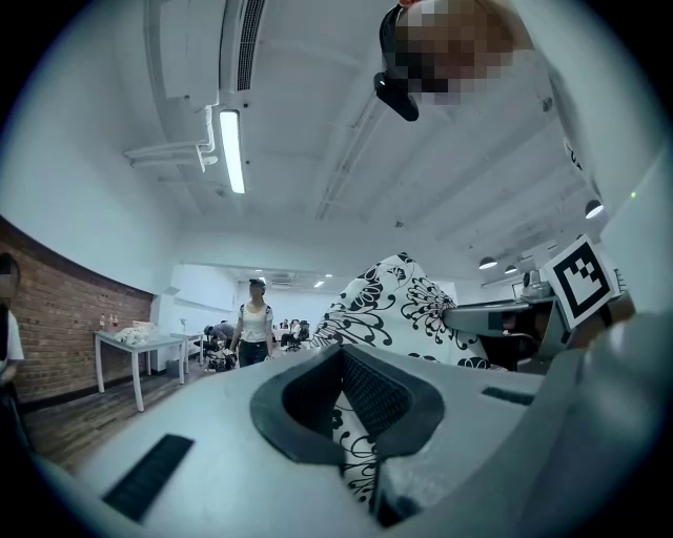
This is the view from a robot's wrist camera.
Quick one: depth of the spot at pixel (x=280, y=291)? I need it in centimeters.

656.8 centimeters

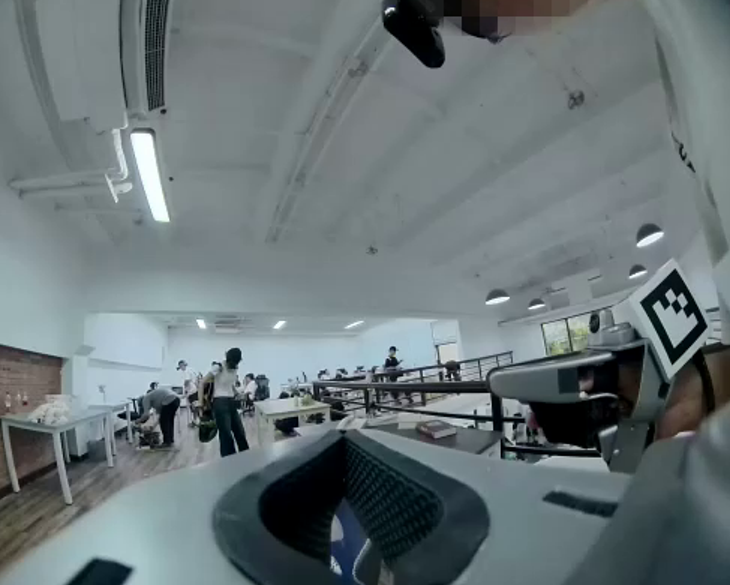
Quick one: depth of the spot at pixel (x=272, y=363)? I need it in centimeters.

547.0 centimeters

